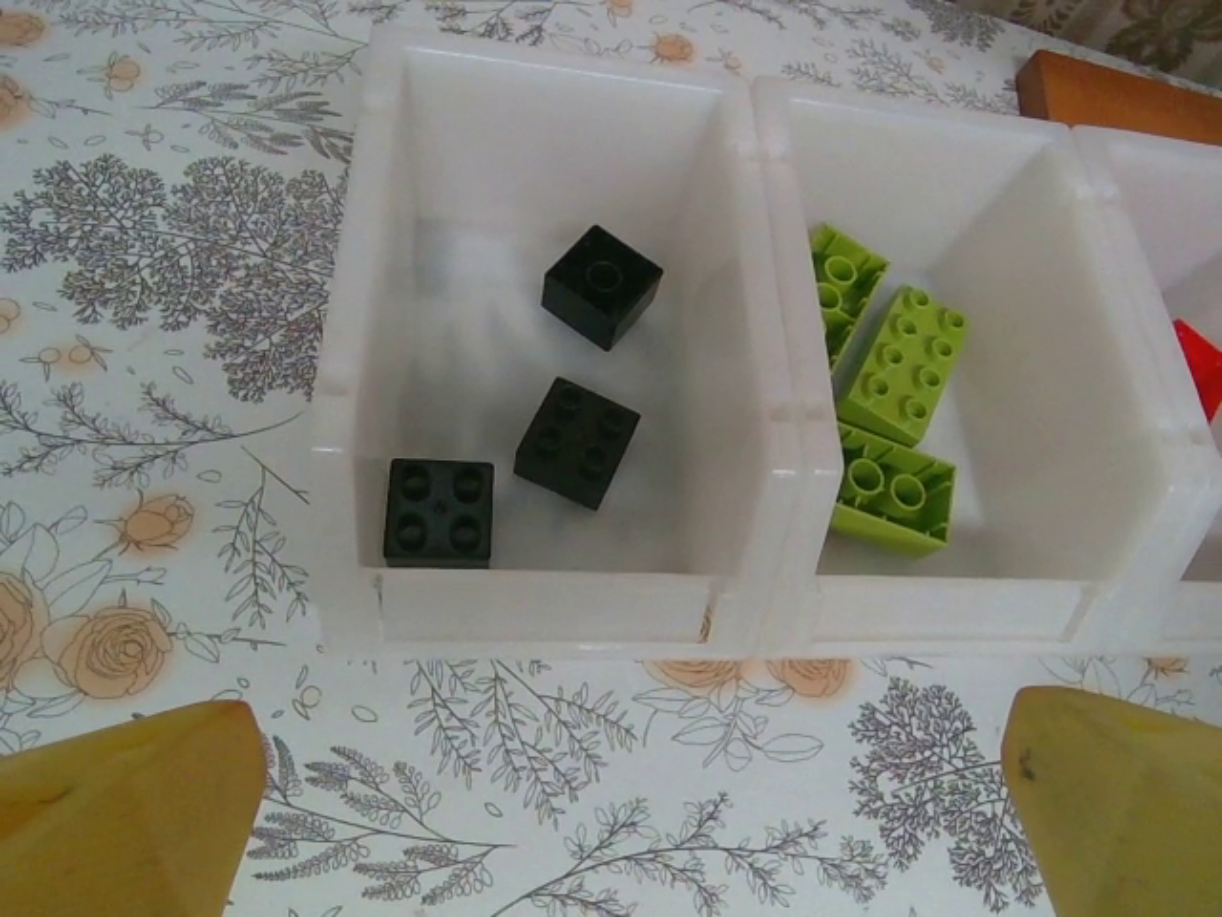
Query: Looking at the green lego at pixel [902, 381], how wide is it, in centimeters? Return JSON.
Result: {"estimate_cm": 3.1}
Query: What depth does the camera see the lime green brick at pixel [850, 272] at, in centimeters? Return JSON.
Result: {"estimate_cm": 29.3}
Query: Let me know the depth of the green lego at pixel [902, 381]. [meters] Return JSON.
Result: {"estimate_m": 0.277}
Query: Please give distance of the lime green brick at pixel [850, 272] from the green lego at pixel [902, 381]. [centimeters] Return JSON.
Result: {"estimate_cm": 4.9}
